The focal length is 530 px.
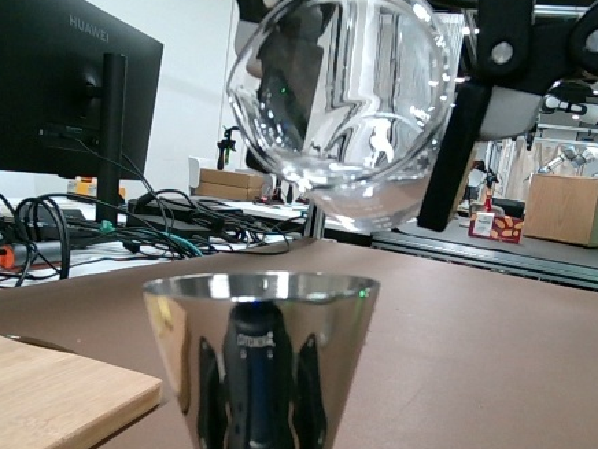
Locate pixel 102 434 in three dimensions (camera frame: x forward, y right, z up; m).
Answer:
(0.300, -0.114, -0.122)

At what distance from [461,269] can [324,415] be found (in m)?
1.172

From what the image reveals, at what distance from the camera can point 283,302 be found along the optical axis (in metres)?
0.085

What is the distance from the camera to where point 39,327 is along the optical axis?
1.551 feet

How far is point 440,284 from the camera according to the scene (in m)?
0.978

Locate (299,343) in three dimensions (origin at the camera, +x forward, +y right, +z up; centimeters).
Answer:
(8.7, 0.0, -2.0)

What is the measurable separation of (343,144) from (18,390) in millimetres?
250

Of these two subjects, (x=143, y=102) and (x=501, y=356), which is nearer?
(x=501, y=356)

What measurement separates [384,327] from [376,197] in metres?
0.442

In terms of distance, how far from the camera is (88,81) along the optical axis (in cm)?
102.8

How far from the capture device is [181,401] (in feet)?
0.316

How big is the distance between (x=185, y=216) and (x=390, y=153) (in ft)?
3.315

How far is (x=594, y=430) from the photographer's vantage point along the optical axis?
40.5cm

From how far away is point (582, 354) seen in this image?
2.038 ft

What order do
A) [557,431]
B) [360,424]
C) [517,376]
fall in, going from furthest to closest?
[517,376] → [557,431] → [360,424]

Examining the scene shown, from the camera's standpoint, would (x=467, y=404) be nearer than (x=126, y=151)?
Yes

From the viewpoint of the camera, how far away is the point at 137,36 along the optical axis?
3.824ft

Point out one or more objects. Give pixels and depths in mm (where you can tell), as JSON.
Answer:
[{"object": "shiny steel cone-shaped cup", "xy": [261, 348], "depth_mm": 86}, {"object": "beaker", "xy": [347, 94]}]
